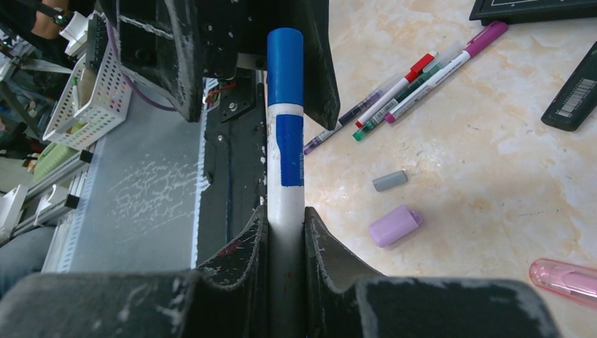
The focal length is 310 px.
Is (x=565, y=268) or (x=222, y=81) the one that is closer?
(x=565, y=268)

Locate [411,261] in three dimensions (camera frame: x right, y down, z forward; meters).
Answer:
(0.097, 0.077, 0.260)

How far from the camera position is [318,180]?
0.35 metres

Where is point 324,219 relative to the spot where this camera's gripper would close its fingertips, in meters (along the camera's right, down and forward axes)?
(0.031, 0.031, 0.175)

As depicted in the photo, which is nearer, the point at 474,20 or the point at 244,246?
the point at 244,246

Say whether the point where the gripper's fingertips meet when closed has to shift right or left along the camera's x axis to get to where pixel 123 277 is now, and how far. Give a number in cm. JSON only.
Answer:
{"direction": "left", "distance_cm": 1.6}

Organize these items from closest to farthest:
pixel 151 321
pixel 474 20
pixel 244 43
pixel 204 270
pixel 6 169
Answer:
pixel 151 321 < pixel 204 270 < pixel 244 43 < pixel 474 20 < pixel 6 169

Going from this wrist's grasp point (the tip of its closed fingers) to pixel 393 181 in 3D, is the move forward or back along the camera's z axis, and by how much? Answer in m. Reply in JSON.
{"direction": "forward", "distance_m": 0.141}

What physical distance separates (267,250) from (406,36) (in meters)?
0.35

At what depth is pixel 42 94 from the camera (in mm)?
2945

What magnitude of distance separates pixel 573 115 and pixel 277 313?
26.2 cm

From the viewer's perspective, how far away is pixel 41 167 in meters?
1.98

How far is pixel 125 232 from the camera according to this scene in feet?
1.69

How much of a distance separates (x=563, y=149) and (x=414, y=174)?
0.11 metres

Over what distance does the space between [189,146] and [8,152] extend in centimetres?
290.0

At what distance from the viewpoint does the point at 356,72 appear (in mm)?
382

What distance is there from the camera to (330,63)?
133 millimetres

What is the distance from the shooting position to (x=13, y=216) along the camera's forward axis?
766mm

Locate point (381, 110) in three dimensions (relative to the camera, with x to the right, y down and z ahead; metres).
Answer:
(0.089, -0.064, 0.326)

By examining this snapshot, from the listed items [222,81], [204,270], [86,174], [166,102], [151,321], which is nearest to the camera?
[151,321]

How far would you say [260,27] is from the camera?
0.18 meters

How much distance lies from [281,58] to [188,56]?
1.37 inches

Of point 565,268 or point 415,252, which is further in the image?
point 415,252

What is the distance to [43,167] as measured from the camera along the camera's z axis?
197.7 centimetres

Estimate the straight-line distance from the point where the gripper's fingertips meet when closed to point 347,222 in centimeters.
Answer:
17.0

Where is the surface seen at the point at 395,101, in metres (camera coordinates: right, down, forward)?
(0.102, -0.074, 0.322)

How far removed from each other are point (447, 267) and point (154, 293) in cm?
25.8
